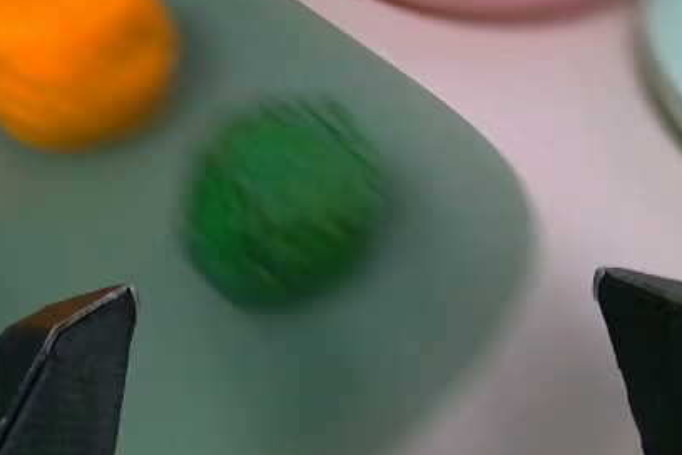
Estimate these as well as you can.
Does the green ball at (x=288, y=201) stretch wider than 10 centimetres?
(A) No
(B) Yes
(A)
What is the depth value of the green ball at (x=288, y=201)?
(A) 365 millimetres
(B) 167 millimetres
(B)
